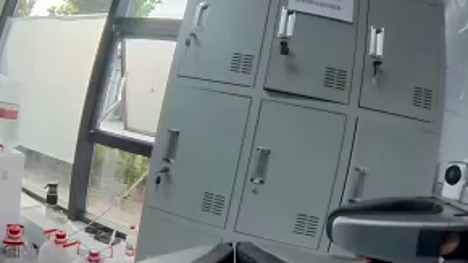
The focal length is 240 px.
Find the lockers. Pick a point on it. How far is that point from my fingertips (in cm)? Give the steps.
Where the fingertips would meet: pixel (242, 239), depth ~ 11.0 cm
Lockers: pixel (271, 121), depth ~ 73.4 cm
Forward = object depth - fingertip depth = 73.4 - 11.0 = 62.4 cm
Right of the fingertips ~ 13.4 cm
Down from the fingertips ~ -7.2 cm
Straight-line distance = sqrt(forward**2 + right**2 + down**2) = sqrt(62.4**2 + 13.4**2 + (-7.2)**2) = 64.2 cm
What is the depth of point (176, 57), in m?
0.812
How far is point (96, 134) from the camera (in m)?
1.674
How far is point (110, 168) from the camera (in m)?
1.713
